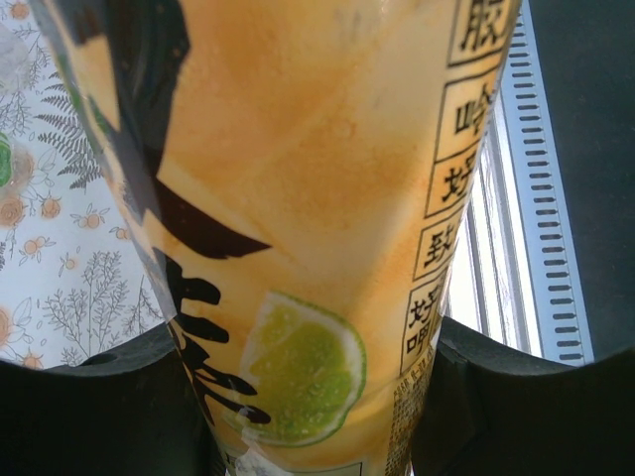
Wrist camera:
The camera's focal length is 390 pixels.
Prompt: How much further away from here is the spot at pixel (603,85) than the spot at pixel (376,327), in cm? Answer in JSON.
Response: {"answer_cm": 28.9}

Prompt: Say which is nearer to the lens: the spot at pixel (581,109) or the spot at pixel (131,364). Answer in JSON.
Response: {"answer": "spot at pixel (131,364)"}

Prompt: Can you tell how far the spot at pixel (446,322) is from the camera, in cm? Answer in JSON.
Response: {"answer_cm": 10.2}

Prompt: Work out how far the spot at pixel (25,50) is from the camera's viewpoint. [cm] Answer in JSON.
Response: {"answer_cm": 39.0}

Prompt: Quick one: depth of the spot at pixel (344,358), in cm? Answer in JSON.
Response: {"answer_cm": 6.8}

